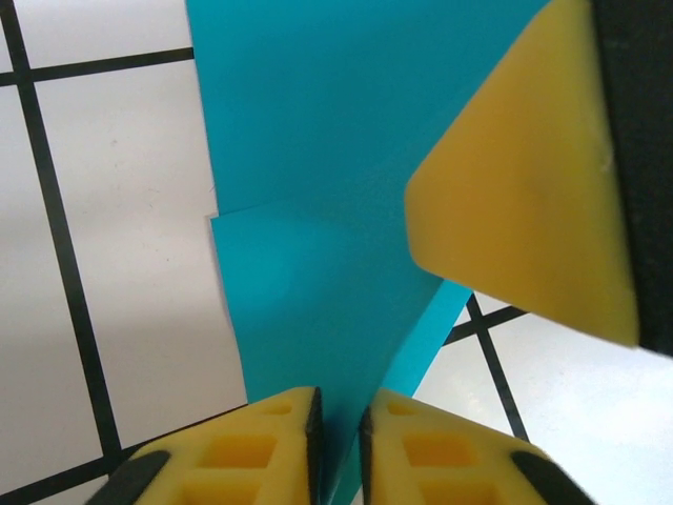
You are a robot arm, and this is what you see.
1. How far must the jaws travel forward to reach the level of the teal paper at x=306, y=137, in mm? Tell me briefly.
52 mm along the approach axis.
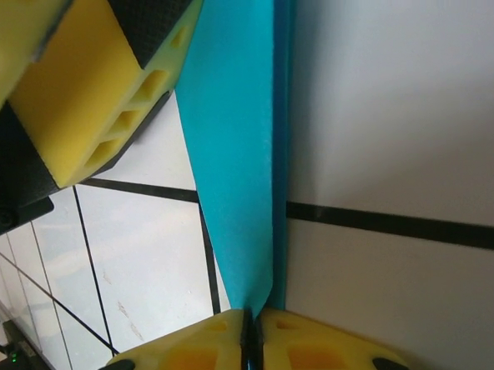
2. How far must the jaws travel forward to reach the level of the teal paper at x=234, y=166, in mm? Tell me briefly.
7 mm along the approach axis.
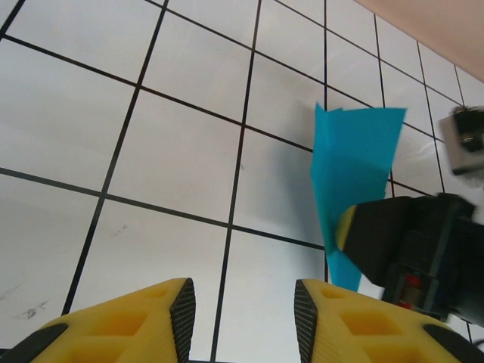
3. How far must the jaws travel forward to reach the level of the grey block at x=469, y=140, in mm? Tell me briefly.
97 mm along the approach axis.
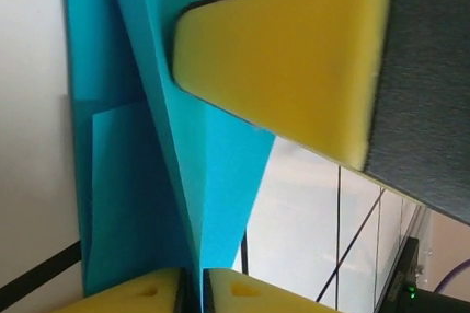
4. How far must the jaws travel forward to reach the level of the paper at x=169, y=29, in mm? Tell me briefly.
21 mm along the approach axis.
